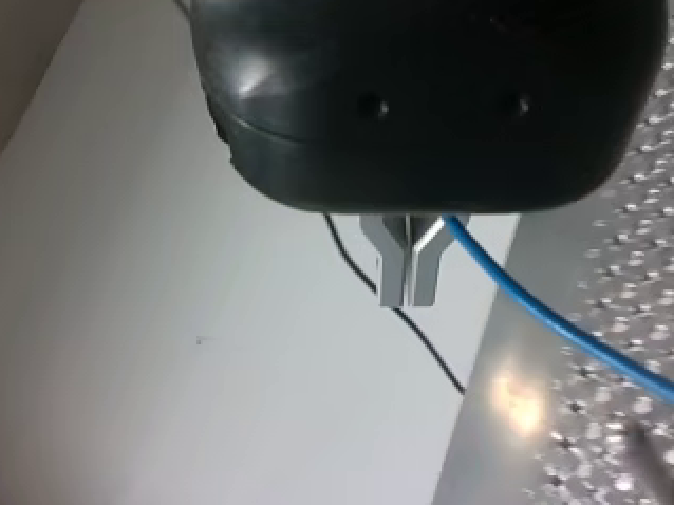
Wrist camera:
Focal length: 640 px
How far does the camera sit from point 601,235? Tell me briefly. Maybe 0.37 metres.
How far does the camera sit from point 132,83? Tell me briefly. Maybe 1.98 metres.
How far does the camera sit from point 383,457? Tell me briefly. Maybe 1.11 metres.
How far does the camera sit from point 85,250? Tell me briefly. Maybe 1.75 metres.
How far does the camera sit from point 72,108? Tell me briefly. Maybe 2.09 metres.
